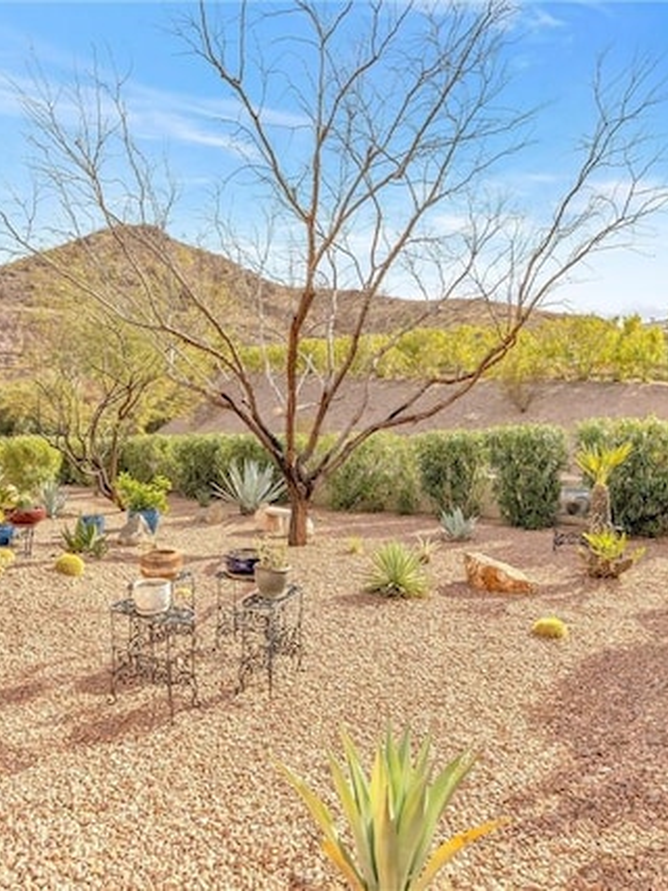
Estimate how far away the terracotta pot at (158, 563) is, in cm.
548.0
